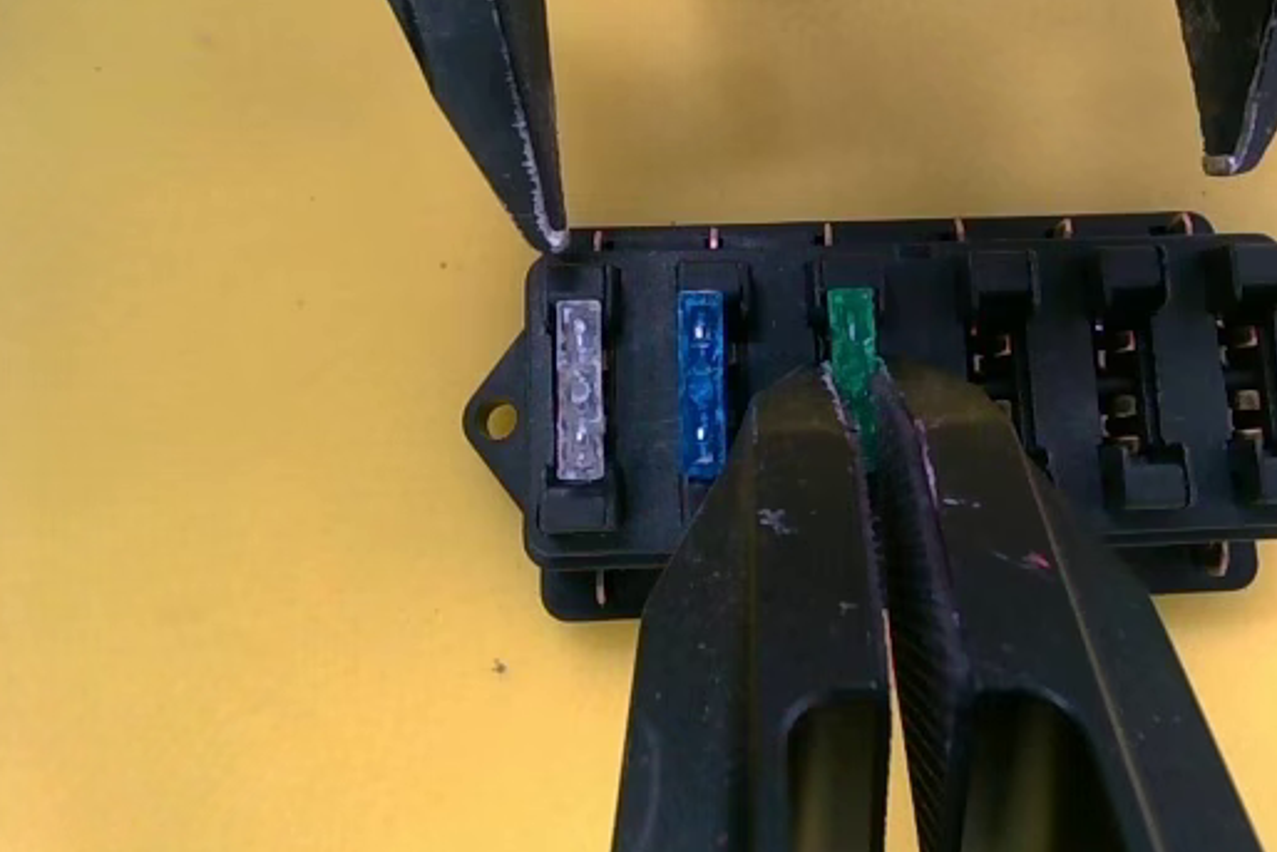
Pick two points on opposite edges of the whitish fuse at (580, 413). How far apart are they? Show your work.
True span ≈ 1.9 cm
Opposite edges: (580, 301), (580, 480)
Apparent span = 480 - 301 = 179 px
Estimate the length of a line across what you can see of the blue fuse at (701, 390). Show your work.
True span ≈ 2.0 cm
Opposite edges: (701, 291), (701, 483)
Apparent span = 483 - 291 = 192 px
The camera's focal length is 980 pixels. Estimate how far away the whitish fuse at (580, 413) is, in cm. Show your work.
Depth = focal length * true span / apparent span = 980 * 1.9 / 179 = 10.4 cm
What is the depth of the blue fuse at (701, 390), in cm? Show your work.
Depth = focal length * true span / apparent span = 980 * 2.0 / 192 = 10.2 cm
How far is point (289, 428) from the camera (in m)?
0.126
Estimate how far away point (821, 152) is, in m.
0.136
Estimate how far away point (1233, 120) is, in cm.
10.3
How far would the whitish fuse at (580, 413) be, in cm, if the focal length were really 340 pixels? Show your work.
Depth = focal length * true span / apparent span = 340 * 1.9 / 179 = 3.6 cm
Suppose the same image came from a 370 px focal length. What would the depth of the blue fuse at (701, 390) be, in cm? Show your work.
Depth = focal length * true span / apparent span = 370 * 2.0 / 192 = 3.9 cm
